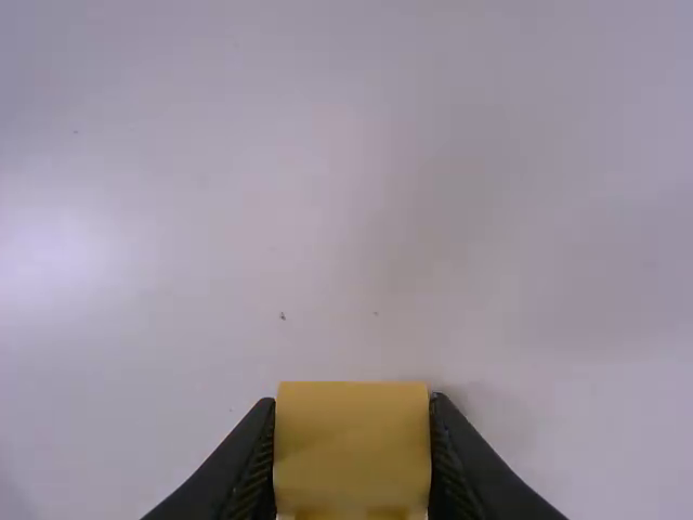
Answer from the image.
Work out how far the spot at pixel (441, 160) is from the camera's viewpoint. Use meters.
0.157 m
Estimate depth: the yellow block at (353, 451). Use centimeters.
8.6 cm
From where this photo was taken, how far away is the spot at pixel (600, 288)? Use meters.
0.160 m
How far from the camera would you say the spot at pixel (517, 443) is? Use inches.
7.2 in
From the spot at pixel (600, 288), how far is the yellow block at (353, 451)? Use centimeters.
12.4 cm
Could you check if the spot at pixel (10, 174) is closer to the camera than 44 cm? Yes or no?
yes
